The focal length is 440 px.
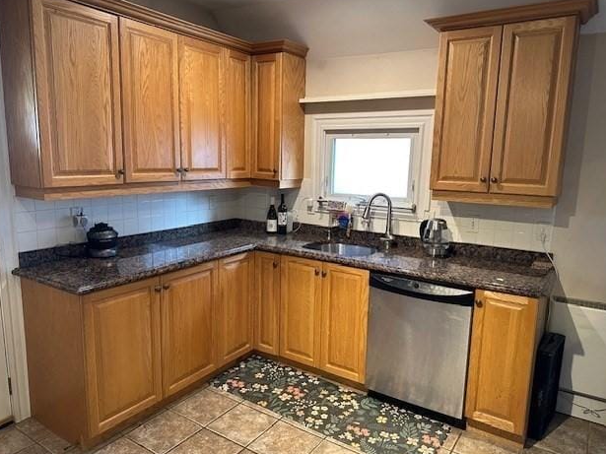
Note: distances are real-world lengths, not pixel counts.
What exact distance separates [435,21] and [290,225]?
1.84 meters

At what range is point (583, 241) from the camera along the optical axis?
2.62m

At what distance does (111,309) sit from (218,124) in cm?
147

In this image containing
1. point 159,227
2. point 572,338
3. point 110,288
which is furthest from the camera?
point 159,227

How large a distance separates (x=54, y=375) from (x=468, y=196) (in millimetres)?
2516

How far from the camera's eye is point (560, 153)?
7.73 feet

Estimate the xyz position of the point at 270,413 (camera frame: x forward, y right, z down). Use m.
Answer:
(2.66, -0.19, 1.11)

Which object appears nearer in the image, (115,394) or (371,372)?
(115,394)

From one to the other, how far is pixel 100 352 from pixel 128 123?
1262mm

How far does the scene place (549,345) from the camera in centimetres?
252

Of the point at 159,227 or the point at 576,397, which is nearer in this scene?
the point at 576,397

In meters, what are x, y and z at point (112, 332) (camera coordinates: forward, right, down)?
(2.31, -0.99, 0.55)

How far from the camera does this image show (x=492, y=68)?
2.45 metres

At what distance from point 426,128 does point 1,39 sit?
2500mm

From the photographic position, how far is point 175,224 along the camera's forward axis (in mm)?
3359

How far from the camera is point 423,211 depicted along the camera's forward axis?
3.10 m

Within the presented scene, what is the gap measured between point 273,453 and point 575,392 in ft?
6.15

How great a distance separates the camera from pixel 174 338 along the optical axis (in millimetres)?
2689

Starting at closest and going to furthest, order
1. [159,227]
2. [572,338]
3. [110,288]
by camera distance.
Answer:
[110,288], [572,338], [159,227]

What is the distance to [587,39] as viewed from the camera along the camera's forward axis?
2.47 meters

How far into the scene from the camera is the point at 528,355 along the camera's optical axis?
7.56ft

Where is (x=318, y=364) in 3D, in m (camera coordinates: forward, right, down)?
(3.06, 0.11, 0.95)

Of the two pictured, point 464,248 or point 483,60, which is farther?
point 464,248
